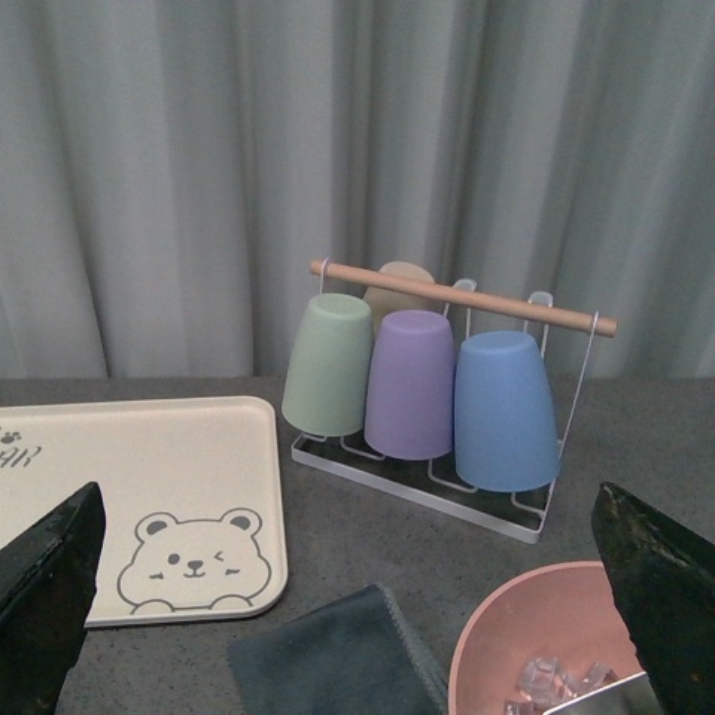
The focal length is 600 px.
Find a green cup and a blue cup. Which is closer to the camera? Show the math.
Green cup: at (325, 386), depth ≈ 48.5 cm
Blue cup: at (504, 413), depth ≈ 41.9 cm
Compare the depths: 41.9 < 48.5
Answer: blue cup
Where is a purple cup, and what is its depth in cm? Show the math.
Location: (408, 420)
Edge pixels: (407, 459), (412, 310)
Size in the image = √((412 − 407)² + (459 − 310)²) = 149 px
Physical size ≈ 11.7 cm
Distance = focal length × physical size / size in the image = 600 × 11.7 / 149 = 47.1 cm
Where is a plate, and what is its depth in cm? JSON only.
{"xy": [186, 472], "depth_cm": 54.8}
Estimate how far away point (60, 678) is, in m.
0.09
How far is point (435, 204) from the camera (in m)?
0.62
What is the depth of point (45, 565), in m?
0.08
